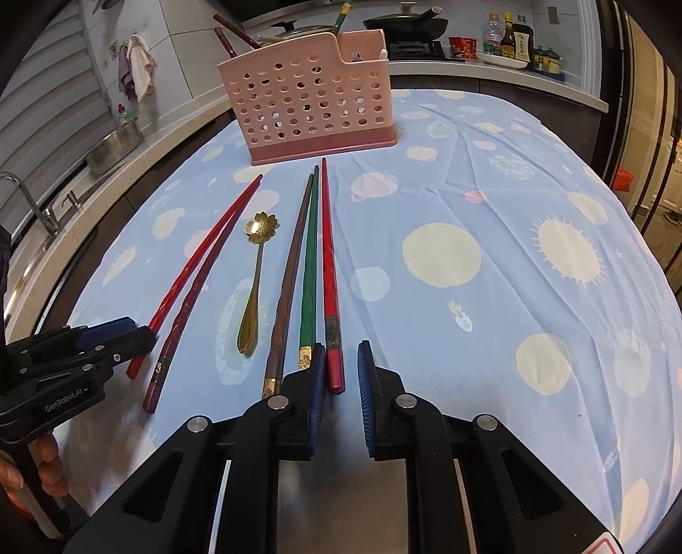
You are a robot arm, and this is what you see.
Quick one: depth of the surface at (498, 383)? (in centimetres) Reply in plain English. Maybe 10.4 centimeters.
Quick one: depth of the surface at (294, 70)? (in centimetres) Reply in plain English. Maybe 20.1 centimeters.
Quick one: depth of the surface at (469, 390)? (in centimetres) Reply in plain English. Maybe 10.6 centimeters.
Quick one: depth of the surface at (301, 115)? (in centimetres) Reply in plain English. Maybe 24.5 centimeters.
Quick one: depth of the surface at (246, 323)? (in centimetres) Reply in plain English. Maybe 15.0 centimeters.
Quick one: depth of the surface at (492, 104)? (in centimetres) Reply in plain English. Maybe 36.4 centimeters.
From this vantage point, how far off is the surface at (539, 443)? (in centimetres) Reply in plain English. Roughly 7.9 centimeters from the viewpoint.
